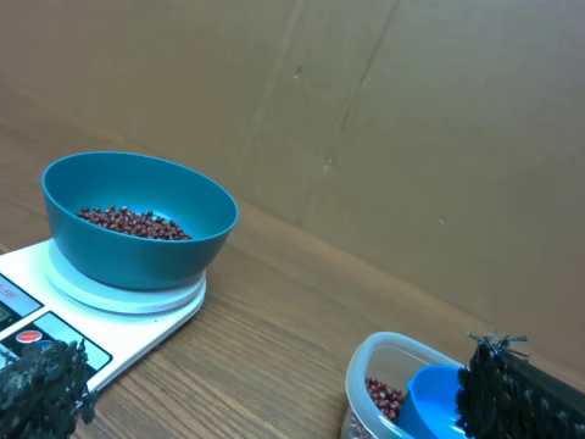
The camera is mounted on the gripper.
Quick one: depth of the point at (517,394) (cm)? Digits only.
7.8
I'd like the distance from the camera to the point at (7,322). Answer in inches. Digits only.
10.9
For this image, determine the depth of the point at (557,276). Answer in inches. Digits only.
21.7
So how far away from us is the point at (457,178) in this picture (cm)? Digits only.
56.8
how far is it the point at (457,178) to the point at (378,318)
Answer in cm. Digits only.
23.2
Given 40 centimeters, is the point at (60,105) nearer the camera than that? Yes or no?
No
